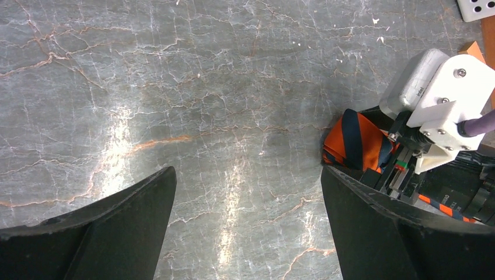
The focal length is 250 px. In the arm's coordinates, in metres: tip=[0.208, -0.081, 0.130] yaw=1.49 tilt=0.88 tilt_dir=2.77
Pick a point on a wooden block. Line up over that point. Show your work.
Wooden block: at (471, 46)
Where the gripper would land: (211, 153)
Gap right in the image ≈ 0.383 m
Gap up in the image ≈ 0.142 m
Image right, in the arm's axes = (cos(yaw), sin(yaw)) = (cos(1.49), sin(1.49)) = (0.081, 0.997)
Image up, in the arm's axes = (-sin(yaw), cos(yaw)) = (-0.997, 0.081)
Move = gap right × image right + gap up × image up = 0.383 × (0.081, 0.997) + 0.142 × (-0.997, 0.081) = (-0.111, 0.393) m
New position = tip + move = (0.208, -0.081) + (-0.111, 0.393) = (0.097, 0.312) m
Length of the move = √((-0.111)² + 0.393²) = 0.408 m
Lined up before moving (within 0.02 m)? 0.408 ≥ 0.02, so no
